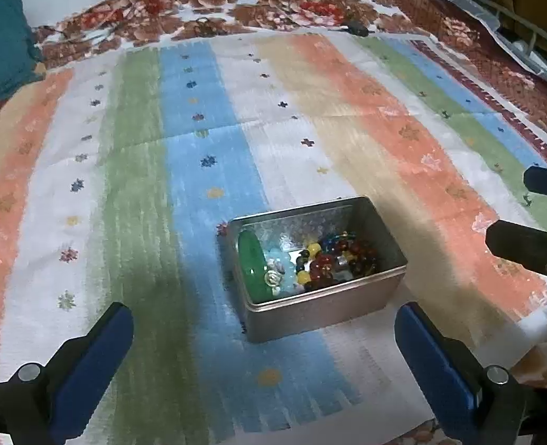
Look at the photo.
[INFO] camera range to point (178, 305): 29 centimetres
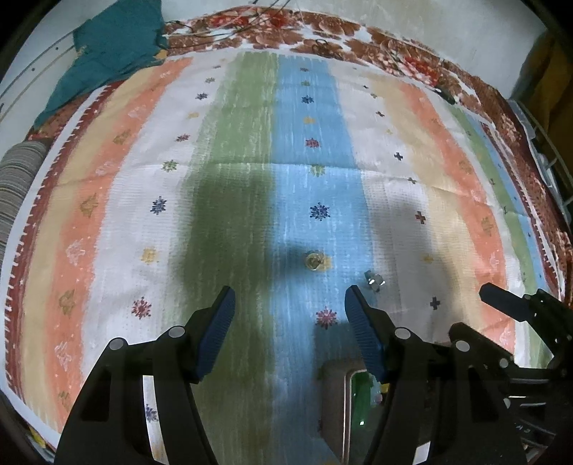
[INFO] camera range to the tray at (335, 393): 14 centimetres
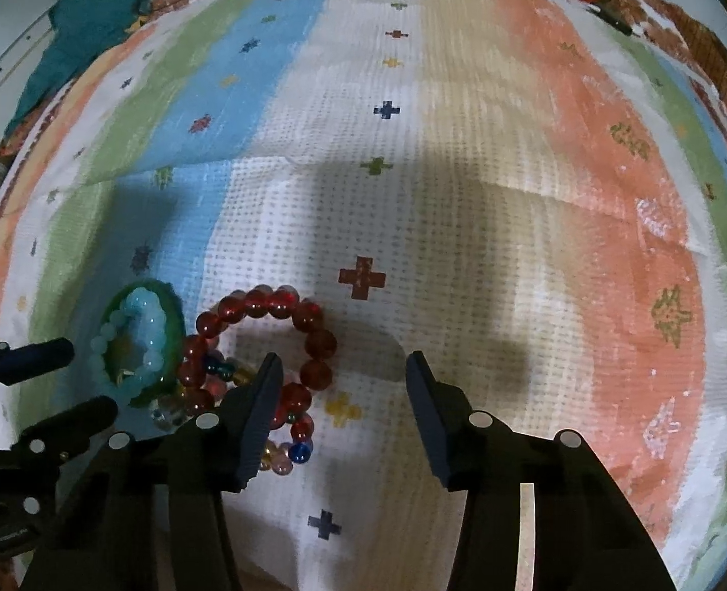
[INFO] camera range to point (281, 494): 12 centimetres
